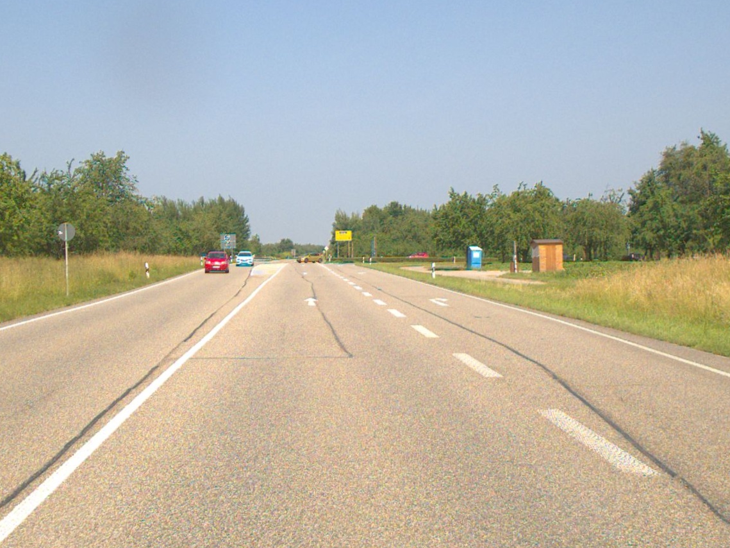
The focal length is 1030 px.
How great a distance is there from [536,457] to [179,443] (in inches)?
114

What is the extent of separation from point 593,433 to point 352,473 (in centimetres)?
271

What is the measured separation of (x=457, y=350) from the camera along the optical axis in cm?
1714

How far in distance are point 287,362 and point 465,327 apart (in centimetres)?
779

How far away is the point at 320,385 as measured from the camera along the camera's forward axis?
12.4m

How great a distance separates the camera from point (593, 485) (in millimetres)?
7138

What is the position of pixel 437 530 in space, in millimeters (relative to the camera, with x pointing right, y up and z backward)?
(415, -1397, -5984)

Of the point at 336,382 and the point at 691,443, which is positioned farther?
the point at 336,382

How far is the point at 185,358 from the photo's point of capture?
15.6 metres

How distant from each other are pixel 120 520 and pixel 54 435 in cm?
304

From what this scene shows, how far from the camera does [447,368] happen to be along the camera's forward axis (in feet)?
47.1

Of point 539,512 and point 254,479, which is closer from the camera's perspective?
point 539,512

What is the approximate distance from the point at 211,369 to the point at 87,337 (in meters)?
6.17

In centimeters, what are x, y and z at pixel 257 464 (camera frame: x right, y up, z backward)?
(-81, -136, -778)

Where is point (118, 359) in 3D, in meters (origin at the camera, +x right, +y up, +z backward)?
(-3.72, -1.22, -15.56)

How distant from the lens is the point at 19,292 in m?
32.4

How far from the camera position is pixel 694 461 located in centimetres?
797

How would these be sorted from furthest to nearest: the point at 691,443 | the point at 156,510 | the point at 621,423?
the point at 621,423 > the point at 691,443 > the point at 156,510

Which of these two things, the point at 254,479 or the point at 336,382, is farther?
the point at 336,382

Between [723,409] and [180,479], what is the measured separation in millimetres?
5895

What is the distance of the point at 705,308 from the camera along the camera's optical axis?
74.0 feet

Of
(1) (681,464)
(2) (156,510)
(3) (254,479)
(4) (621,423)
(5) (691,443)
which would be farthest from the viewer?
(4) (621,423)

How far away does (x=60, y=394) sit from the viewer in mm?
11553
